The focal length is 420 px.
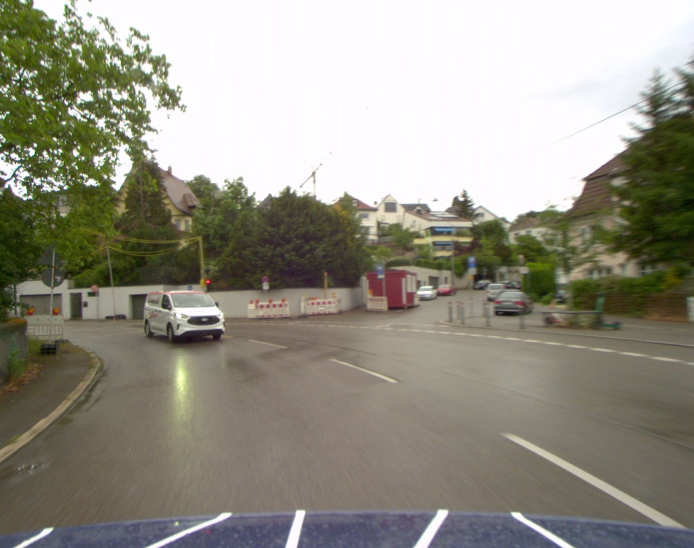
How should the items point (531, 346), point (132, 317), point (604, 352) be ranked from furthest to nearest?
point (132, 317)
point (531, 346)
point (604, 352)

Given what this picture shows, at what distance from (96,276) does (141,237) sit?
5794 mm

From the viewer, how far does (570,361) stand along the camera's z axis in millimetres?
9474

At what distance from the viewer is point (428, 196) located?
30.9m

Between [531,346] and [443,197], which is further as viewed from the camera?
[443,197]

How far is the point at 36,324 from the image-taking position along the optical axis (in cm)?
1481

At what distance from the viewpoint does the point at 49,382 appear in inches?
312

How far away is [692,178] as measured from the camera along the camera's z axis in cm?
2176

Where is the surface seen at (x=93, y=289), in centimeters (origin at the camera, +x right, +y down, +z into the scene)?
(-2128, 126, 3289)

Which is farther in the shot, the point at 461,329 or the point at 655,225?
the point at 655,225

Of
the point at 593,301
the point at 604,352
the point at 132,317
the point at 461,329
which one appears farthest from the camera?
the point at 132,317

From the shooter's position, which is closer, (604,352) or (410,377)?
(410,377)

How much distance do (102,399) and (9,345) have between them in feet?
6.62

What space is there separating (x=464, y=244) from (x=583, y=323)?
61253 mm

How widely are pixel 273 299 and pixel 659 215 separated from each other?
72.6 ft

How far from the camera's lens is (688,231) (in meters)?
21.3

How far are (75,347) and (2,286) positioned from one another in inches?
141

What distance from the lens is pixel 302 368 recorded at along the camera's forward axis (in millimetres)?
9532

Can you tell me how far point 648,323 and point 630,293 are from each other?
3.27 m

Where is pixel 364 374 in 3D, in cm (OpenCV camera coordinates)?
(28, 206, 852)

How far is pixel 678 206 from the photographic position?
21924mm

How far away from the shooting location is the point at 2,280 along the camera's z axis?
10921 mm

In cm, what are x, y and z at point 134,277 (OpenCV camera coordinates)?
(-1777, 28, 3309)
